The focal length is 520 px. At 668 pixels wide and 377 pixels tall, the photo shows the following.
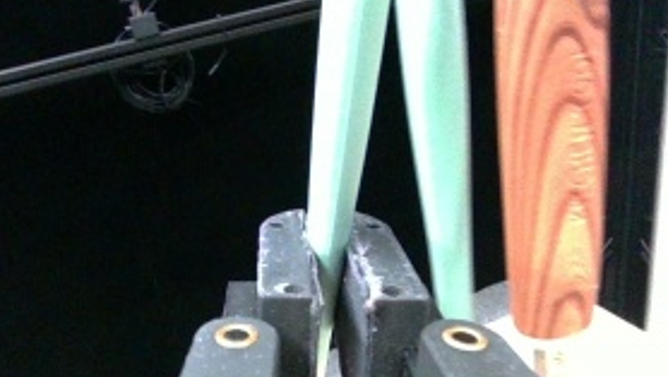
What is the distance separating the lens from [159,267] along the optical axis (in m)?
1.061

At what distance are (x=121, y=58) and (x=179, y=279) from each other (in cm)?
47.1

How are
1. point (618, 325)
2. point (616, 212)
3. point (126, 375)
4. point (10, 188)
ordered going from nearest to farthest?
point (618, 325), point (10, 188), point (126, 375), point (616, 212)

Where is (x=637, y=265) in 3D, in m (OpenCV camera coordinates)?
(0.748, 0.194, 1.388)

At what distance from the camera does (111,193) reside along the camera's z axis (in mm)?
981

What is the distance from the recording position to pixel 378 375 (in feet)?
0.258

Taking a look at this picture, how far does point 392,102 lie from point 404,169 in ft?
0.526

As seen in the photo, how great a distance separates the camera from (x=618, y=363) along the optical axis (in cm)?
53.1

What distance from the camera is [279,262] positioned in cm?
8.6

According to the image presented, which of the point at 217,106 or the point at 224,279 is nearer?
the point at 217,106

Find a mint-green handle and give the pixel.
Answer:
(347, 80)

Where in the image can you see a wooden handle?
(553,130)

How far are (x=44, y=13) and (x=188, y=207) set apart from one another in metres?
0.442

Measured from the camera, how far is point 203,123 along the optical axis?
1018 millimetres

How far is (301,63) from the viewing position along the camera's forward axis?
3.505ft

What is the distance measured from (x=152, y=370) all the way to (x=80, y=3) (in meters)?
0.777

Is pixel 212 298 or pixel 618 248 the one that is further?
pixel 618 248

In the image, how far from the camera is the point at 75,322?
3.367 ft

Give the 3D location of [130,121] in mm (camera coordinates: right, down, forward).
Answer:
(-386, -128, 959)
